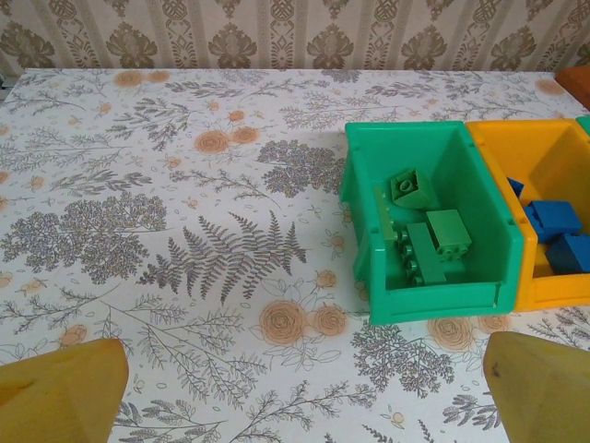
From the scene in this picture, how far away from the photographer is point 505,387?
0.280ft

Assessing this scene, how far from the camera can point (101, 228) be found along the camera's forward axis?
36.0cm

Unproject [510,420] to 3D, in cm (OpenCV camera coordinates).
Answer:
(5.0, 4.7, 8.4)

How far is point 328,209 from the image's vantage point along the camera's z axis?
1.261 ft

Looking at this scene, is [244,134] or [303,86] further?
[303,86]

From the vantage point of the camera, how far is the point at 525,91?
52.4 cm

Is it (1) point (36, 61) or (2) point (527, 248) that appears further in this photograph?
(1) point (36, 61)

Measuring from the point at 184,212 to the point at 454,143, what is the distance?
282mm

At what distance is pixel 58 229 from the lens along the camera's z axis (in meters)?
0.36

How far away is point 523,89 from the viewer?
20.74 inches

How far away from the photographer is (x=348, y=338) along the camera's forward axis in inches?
12.06

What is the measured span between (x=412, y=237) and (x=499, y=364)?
0.806 ft

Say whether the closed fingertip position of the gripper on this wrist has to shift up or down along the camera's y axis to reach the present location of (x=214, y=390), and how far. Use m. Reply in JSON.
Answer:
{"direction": "down", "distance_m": 0.097}

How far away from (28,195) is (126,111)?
0.513ft

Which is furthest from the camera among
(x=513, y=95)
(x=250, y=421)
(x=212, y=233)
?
(x=513, y=95)

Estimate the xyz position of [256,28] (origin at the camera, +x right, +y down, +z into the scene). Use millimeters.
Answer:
(-57, -268, 493)

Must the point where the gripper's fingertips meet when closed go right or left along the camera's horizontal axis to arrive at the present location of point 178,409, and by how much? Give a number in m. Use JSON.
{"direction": "left", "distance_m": 0.093}

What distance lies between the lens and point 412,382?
0.29 meters

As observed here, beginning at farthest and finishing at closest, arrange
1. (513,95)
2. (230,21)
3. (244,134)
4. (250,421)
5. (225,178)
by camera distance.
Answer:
(513,95) → (230,21) → (244,134) → (225,178) → (250,421)

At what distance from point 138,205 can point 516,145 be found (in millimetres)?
405

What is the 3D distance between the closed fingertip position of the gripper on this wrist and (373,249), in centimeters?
18.4

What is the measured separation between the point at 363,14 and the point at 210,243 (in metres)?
0.38

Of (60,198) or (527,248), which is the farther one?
(60,198)

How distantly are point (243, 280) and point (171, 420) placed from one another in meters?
0.12

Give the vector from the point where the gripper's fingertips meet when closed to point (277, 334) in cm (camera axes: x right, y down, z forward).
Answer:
(-2.0, 6.1, 21.2)

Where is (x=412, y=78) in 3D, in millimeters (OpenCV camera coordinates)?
(170, -212, 530)

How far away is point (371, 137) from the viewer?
1.144 feet
